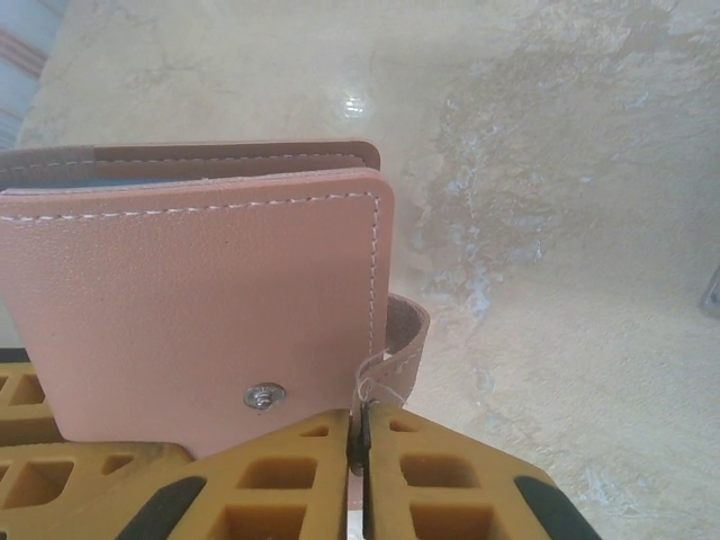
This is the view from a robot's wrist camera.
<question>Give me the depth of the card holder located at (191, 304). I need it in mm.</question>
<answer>79 mm.</answer>
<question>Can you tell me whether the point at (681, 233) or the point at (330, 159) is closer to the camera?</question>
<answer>The point at (330, 159).</answer>
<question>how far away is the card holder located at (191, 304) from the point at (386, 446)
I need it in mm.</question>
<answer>42 mm.</answer>
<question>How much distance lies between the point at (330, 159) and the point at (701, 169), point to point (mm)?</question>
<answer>225 mm.</answer>
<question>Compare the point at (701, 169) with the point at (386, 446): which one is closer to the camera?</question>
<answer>The point at (386, 446).</answer>
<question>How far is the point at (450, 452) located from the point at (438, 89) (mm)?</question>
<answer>271 mm.</answer>
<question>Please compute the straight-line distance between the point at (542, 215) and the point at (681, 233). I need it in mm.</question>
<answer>66 mm.</answer>
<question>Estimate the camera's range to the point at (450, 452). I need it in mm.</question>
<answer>71 mm.</answer>
